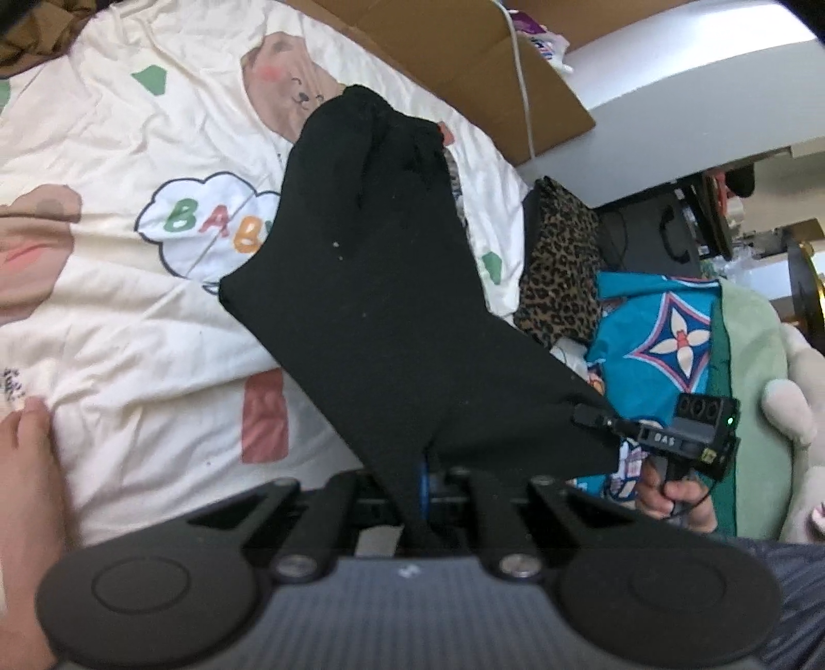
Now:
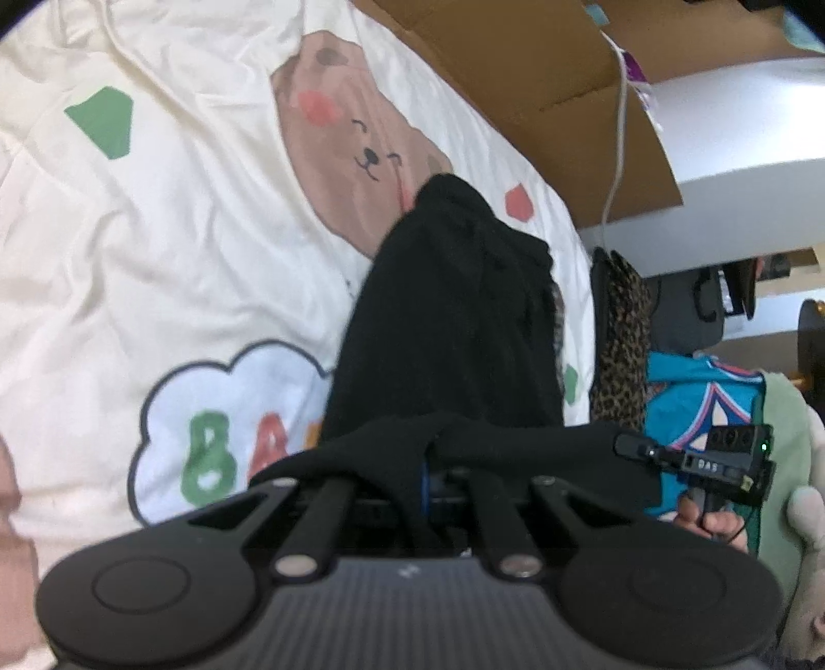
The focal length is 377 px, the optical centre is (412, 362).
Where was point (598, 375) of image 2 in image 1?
[527, 267]
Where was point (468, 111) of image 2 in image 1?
[393, 74]
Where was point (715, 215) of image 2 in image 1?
[636, 133]
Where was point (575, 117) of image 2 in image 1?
[483, 67]
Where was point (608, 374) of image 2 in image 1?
[536, 265]
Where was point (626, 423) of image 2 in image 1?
[568, 317]
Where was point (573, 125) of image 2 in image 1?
[484, 74]
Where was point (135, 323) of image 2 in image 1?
[160, 158]
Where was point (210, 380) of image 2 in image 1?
[192, 186]
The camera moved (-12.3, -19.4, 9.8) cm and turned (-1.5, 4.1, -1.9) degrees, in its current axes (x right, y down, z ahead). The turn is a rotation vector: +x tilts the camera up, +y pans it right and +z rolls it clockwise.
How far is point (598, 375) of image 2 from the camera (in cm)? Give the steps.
In image 1: (527, 267)
Lens distortion: too large to triangulate
Depth ≈ 52.8 cm
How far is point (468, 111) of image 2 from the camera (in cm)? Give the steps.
In image 1: (393, 74)
Lens distortion: too large to triangulate
Depth ≈ 40.1 cm
